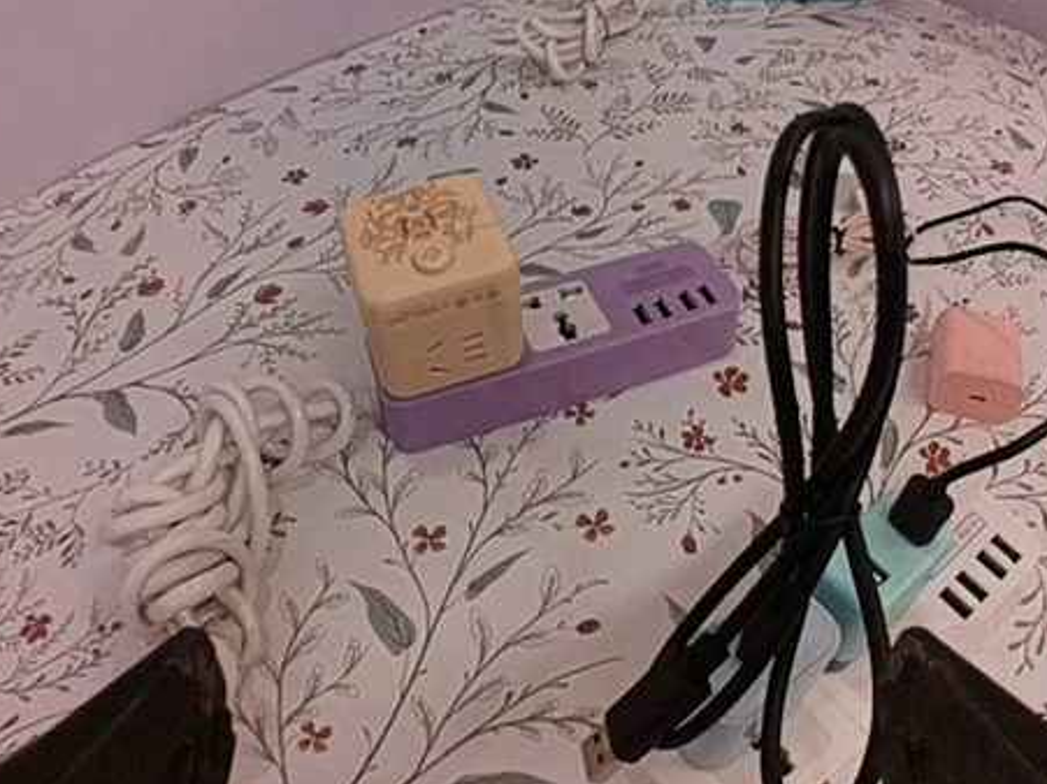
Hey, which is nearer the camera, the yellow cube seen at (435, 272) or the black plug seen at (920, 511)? The black plug.
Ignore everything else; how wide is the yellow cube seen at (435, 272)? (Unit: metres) 0.055 metres.
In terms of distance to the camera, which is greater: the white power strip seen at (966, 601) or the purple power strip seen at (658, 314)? The purple power strip.
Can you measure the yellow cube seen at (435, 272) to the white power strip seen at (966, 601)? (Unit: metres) 0.211 metres.
